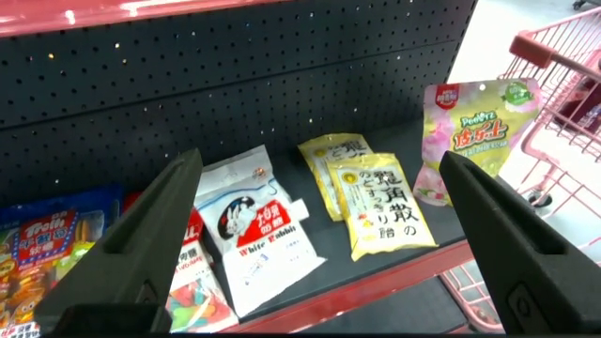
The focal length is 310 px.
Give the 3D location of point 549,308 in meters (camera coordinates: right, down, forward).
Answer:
(0.055, 0.029, 0.067)

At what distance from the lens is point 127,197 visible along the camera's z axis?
52.7cm

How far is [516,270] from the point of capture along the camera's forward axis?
0.260 ft

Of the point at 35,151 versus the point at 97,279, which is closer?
the point at 97,279

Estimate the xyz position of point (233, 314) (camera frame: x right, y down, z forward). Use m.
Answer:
(-0.088, 0.180, 0.400)

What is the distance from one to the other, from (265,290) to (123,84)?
34.8cm

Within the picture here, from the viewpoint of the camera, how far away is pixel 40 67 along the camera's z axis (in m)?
0.38

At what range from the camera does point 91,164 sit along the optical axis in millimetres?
487

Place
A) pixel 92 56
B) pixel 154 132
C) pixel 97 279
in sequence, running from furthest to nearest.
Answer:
pixel 154 132 → pixel 92 56 → pixel 97 279

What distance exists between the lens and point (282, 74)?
50.5cm

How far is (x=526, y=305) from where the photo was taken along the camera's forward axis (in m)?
0.07

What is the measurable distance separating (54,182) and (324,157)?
0.45 meters

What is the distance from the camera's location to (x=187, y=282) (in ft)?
1.32

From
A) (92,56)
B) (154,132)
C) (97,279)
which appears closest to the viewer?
(97,279)

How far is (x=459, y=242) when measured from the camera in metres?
0.48

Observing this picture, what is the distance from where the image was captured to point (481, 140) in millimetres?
458

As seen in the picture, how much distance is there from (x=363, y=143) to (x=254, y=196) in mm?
252

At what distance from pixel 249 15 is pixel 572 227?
140.5 centimetres

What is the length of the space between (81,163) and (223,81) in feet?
0.85

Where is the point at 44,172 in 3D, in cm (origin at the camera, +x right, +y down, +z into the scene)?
(-39.3, -0.6, 46.7)

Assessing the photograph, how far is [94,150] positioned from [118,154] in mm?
33

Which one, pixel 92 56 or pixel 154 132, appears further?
pixel 154 132
